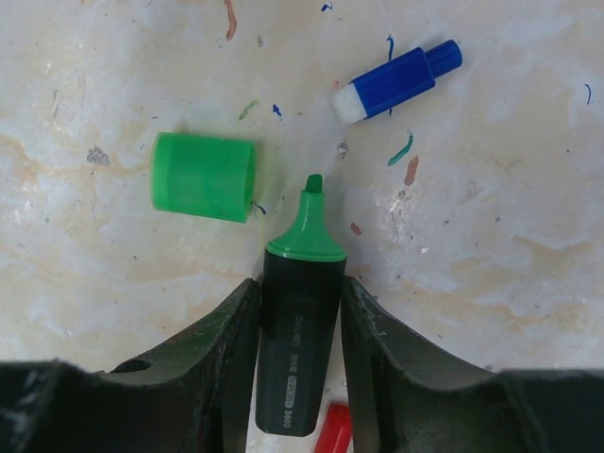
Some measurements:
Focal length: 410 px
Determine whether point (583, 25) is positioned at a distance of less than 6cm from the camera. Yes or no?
No.
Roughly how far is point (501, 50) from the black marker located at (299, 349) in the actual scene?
12cm.
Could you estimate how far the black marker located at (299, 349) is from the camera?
14cm.
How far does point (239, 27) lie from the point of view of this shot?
13cm.
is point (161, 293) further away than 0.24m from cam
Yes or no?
No.
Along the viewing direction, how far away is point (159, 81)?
14cm.
